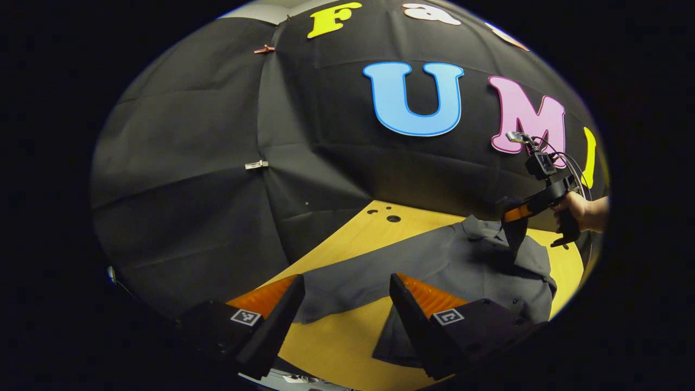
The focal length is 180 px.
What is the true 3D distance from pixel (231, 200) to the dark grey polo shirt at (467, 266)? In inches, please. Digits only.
31.5
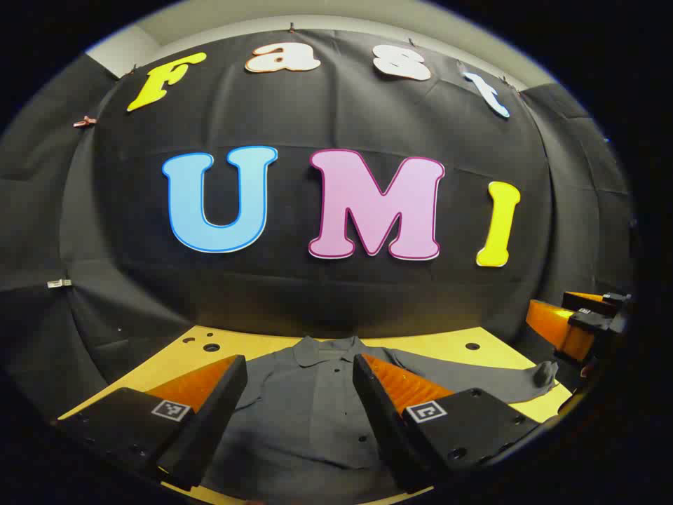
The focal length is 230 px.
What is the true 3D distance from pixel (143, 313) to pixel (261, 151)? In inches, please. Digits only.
28.3
